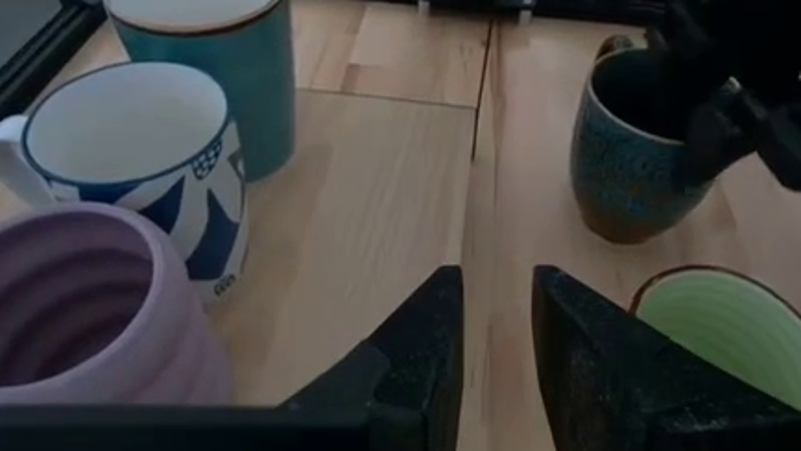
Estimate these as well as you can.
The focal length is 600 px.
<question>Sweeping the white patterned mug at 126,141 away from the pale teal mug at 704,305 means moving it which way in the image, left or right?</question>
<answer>left</answer>
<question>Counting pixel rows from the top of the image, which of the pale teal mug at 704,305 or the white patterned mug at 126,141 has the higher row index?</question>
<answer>the pale teal mug</answer>
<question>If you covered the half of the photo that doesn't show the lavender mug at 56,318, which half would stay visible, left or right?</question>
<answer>left</answer>
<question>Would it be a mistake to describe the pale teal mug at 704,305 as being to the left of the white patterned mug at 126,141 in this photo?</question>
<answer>yes</answer>
